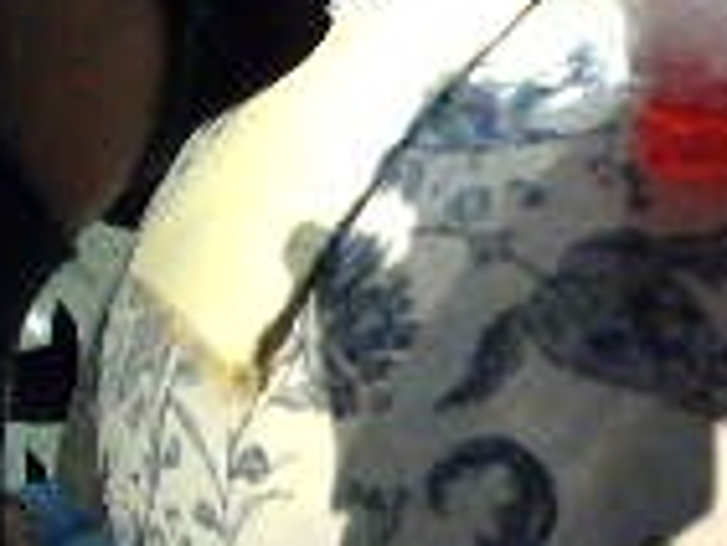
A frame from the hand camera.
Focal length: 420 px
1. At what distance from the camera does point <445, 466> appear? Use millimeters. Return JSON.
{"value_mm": 129}
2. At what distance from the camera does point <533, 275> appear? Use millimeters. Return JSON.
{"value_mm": 142}
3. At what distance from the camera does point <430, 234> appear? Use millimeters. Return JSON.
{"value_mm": 186}
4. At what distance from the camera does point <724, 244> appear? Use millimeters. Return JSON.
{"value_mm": 100}
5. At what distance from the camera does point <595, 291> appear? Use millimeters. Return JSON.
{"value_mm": 124}
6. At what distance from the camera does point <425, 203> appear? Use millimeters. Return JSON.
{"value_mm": 199}
